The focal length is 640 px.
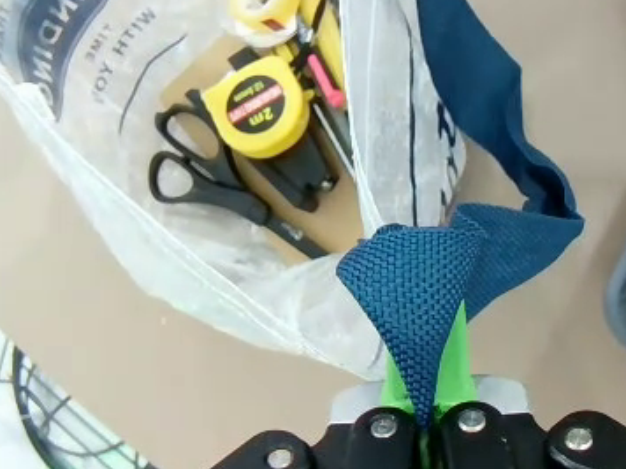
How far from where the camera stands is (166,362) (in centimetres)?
49.5

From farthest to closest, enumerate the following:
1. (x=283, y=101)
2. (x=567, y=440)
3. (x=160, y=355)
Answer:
(x=160, y=355) > (x=283, y=101) > (x=567, y=440)

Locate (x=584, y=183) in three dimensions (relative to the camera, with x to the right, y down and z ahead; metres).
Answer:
(0.172, -0.031, 0.379)

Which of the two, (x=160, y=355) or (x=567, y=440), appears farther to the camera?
(x=160, y=355)

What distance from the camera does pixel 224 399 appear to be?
473 mm

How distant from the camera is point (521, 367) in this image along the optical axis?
0.388m

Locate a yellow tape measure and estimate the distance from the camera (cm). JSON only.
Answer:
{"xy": [255, 104], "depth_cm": 38.5}

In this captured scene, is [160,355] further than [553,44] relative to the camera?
Yes

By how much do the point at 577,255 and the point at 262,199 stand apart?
0.214m

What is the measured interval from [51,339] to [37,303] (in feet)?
0.122

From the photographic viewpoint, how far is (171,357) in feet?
1.619

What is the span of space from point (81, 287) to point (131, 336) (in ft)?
0.223

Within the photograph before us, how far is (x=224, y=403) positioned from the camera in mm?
473

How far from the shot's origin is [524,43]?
398 mm

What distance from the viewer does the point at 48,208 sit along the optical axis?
0.555m

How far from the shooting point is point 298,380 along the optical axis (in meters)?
0.449

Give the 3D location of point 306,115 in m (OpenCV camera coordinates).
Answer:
(-0.005, -0.073, 0.384)

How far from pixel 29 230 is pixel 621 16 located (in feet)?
1.746
